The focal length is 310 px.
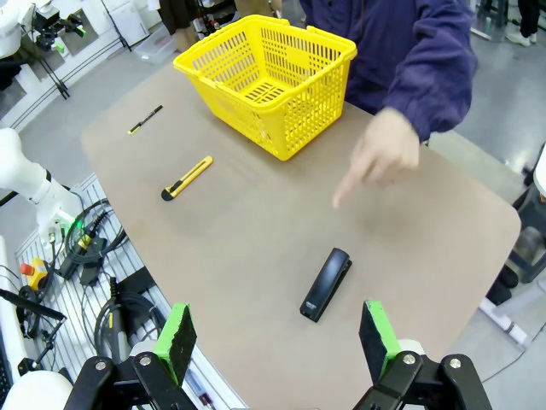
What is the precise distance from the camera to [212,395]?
562 millimetres

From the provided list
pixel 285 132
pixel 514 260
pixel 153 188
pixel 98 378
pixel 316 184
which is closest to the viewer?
pixel 98 378

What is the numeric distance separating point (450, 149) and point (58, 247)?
203.7 cm

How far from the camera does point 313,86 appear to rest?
0.520m

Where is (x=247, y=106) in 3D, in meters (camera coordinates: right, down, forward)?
(-0.043, -0.179, 0.498)

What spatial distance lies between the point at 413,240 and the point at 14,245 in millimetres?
2965

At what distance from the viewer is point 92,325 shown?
70.5 cm

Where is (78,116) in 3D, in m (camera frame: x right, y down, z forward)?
(-2.114, -1.043, 2.779)

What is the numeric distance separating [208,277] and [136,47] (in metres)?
3.782

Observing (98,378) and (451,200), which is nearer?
(98,378)

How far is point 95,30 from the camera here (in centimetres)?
307.2

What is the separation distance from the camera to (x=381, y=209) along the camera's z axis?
1.810ft

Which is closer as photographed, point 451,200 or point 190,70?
point 451,200

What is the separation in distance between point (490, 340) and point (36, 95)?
502.4 cm

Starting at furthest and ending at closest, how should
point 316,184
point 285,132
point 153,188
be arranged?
point 153,188 → point 316,184 → point 285,132

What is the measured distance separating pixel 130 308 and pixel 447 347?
69.7 cm

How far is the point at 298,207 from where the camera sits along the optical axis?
59.2cm

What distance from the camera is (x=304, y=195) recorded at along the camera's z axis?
0.603m

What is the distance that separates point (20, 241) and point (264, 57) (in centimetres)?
260.7

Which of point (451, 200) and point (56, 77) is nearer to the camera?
point (451, 200)

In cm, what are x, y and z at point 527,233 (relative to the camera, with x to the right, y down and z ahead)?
(141.1, 11.4, 130.0)

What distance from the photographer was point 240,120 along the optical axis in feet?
2.075

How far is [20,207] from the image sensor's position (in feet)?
7.434
